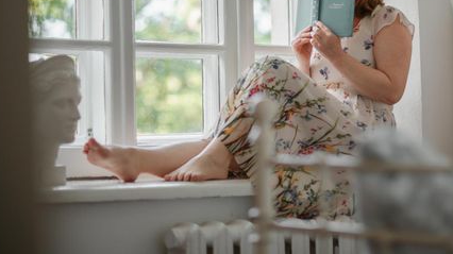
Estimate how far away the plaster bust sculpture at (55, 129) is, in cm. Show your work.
Endpoints: (53, 55), (62, 185)
Real size ≈ 29.5 cm
Size in the image = √((62 - 53)² + (185 - 55)²) = 130 px
Focal length ≈ 680 px
Distance from the camera = focal length · real size / size in the image = 680 · 29.5 / 130 = 154.3 cm
